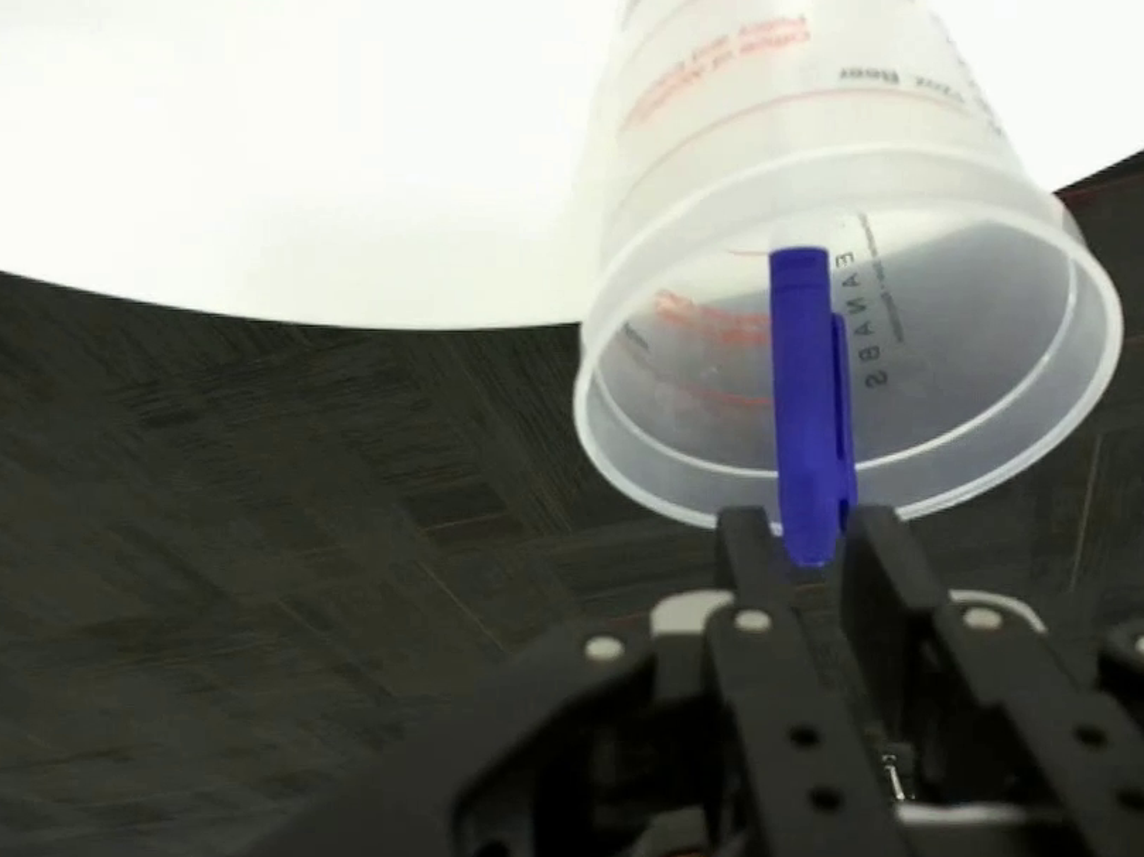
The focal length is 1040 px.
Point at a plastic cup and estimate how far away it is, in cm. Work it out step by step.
Position in the image: (801, 132)
Edges: (601, 238), (1079, 238)
Apparent size = 1079 - 601 = 478 px
Physical size ≈ 7.5 cm
Depth = focal length * physical size / apparent size = 1040 * 7.5 / 478 = 16.3 cm
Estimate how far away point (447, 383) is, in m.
1.542
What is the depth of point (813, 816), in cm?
8.7
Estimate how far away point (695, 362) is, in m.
0.217
